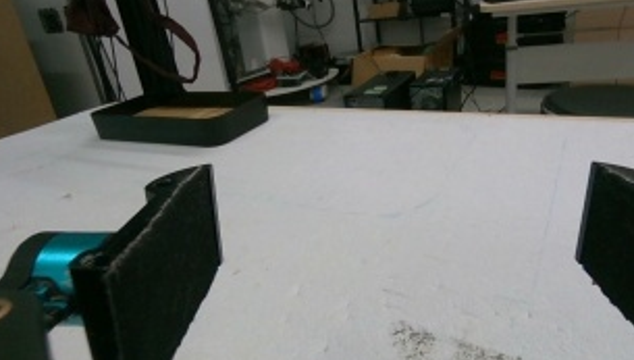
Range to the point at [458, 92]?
roughly 1.922 m

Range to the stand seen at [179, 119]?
roughly 0.460 m

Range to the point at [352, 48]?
roughly 3.410 m

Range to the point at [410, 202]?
roughly 0.289 m

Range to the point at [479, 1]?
roughly 1.375 m

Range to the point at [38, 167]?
roughly 0.477 m

